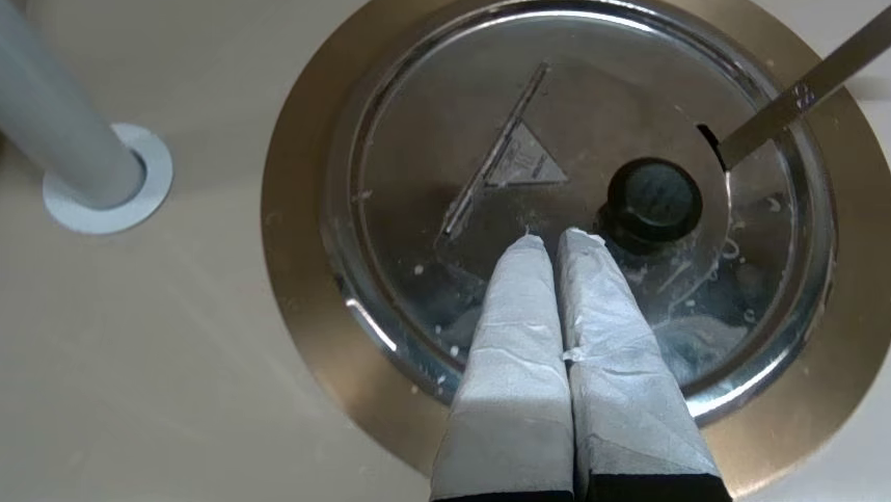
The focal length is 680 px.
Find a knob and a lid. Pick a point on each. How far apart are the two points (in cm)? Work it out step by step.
Knob: pixel (654, 203), depth ~ 30.6 cm
Lid: pixel (469, 101), depth ~ 34.8 cm
Difference in the image plane ~ 10.3 cm
Depth difference = 34.8 - 30.6 = 4.2 cm
Total distance = sqrt(difference in the image plane**2 + depth difference**2) = sqrt(10.3**2 + 4.2**2) = 11.1 cm
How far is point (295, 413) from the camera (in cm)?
28.7
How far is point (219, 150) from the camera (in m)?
0.33
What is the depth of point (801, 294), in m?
0.32
